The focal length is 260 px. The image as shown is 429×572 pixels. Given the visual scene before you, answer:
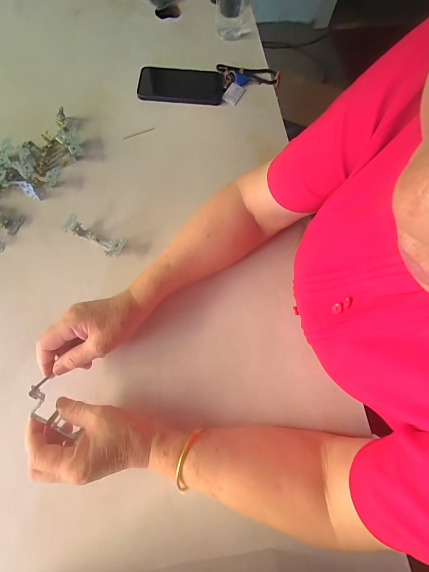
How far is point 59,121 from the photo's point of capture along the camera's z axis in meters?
0.475

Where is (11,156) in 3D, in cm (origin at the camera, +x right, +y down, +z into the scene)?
(-36.2, -23.2, 45.3)

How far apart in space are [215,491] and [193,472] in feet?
0.108

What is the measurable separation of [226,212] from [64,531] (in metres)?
0.465

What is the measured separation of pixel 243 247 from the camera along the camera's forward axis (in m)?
0.399

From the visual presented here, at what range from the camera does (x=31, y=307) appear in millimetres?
406

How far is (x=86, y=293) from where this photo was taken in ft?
1.359

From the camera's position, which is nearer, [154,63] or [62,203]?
[62,203]

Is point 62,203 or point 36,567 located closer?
point 36,567

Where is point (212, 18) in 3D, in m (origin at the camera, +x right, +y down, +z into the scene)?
(-0.004, -0.617, 0.588)

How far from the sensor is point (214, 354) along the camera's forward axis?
386 millimetres

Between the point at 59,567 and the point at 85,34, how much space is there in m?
0.956

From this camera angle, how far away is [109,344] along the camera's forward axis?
31.6 centimetres

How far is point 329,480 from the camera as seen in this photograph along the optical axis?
0.937 ft

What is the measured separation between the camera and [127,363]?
14.69 inches

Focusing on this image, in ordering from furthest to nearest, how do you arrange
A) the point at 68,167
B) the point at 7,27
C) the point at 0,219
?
the point at 7,27 → the point at 68,167 → the point at 0,219

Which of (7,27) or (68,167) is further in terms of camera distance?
(7,27)

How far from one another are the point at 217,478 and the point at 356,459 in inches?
5.82

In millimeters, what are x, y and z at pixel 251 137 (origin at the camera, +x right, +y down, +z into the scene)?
(71, -285, 493)

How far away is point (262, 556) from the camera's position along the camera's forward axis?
32.1 cm

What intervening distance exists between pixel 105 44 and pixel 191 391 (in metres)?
0.766

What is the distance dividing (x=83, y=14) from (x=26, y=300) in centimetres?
64.0

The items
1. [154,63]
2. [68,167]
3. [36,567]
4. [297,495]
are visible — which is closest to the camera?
[297,495]
